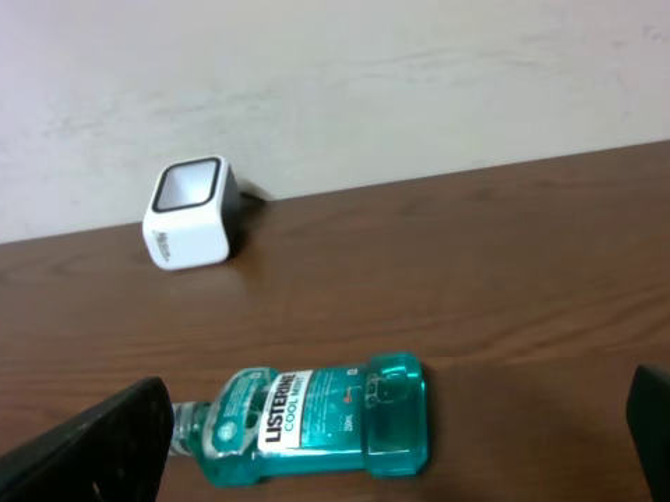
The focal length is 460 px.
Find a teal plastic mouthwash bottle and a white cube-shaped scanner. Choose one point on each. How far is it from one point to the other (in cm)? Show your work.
Teal plastic mouthwash bottle: pixel (332, 419), depth: about 25.1 cm
White cube-shaped scanner: pixel (193, 214), depth: about 47.0 cm
Gap in the image plane: about 21.7 cm
Depth gap = 47.0 - 25.1 = 21.9 cm
Total distance = sqrt(gap in the image plane^2 + depth gap^2) = sqrt(21.7^2 + 21.9^2) = 30.8 cm
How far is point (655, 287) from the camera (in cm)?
35.1
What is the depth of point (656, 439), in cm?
8.5
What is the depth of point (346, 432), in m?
0.246
